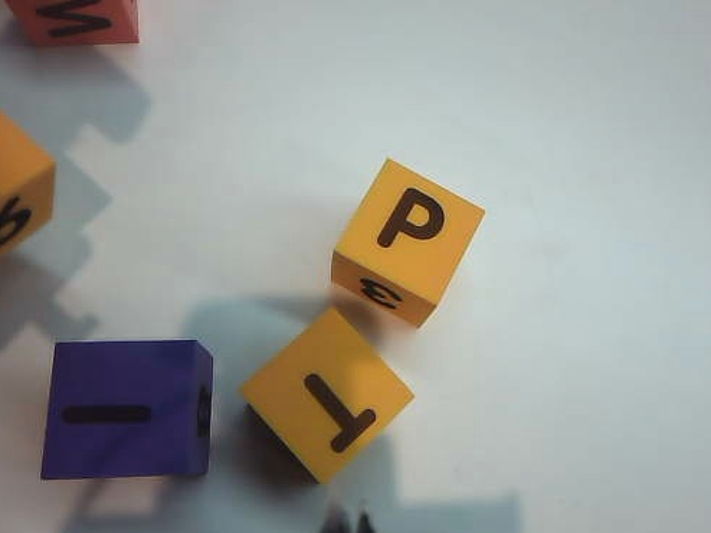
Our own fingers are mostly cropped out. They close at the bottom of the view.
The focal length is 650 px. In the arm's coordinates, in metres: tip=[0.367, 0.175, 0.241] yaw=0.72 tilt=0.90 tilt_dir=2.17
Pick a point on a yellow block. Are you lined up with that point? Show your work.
Yellow block: at (325, 395)
Going straight down, the gripper lands at: (323, 510)
Gap right in the image ≈ -0.004 m
Gap up in the image ≈ 0.043 m
Image right, in the arm's axes = (cos(yaw), sin(yaw)) = (cos(0.72), sin(0.72)) = (0.752, 0.659)
Image up, in the arm's axes = (-sin(yaw), cos(yaw)) = (-0.659, 0.752)
Move = gap right × image right + gap up × image up = -0.004 × (0.752, 0.659) + 0.043 × (-0.659, 0.752) = (-0.031, 0.030) m
New position = tip + move = (0.367, 0.175) + (-0.031, 0.030) = (0.336, 0.205) m
Distance to move = √((-0.031)² + 0.030²) = 0.043 m
Lined up (within 0.02 m)? 0.043 ≥ 0.02, so no
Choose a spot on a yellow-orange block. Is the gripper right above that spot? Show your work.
Yellow-orange block: at (399, 251)
Going straight down, the gripper lands at: (323, 510)
Gap right in the image ≈ 0.024 m
Gap up in the image ≈ 0.104 m
Image right, in the arm's axes = (cos(yaw), sin(yaw)) = (cos(0.72), sin(0.72)) = (0.752, 0.659)
Image up, in the arm's axes = (-sin(yaw), cos(yaw)) = (-0.659, 0.752)
Move = gap right × image right + gap up × image up = 0.024 × (0.752, 0.659) + 0.104 × (-0.659, 0.752) = (-0.050, 0.094) m
New position = tip + move = (0.367, 0.175) + (-0.050, 0.094) = (0.317, 0.269) m
Distance to move = √((-0.050)² + 0.094²) = 0.106 m
Lined up (within 0.02 m)? 0.106 ≥ 0.02, so no
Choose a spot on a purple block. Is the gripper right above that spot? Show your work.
Purple block: at (131, 402)
Going straight down, the gripper lands at: (323, 510)
Gap right in the image ≈ -0.075 m
Gap up in the image ≈ 0.037 m
Image right, in the arm's axes = (cos(yaw), sin(yaw)) = (cos(0.72), sin(0.72)) = (0.752, 0.659)
Image up, in the arm's axes = (-sin(yaw), cos(yaw)) = (-0.659, 0.752)
Move = gap right × image right + gap up × image up = -0.075 × (0.752, 0.659) + 0.037 × (-0.659, 0.752) = (-0.081, -0.022) m
New position = tip + move = (0.367, 0.175) + (-0.081, -0.022) = (0.286, 0.153) m
Distance to move = √((-0.081)² + (-0.022)²) = 0.084 m
Lined up (within 0.02 m)? 0.084 ≥ 0.02, so no
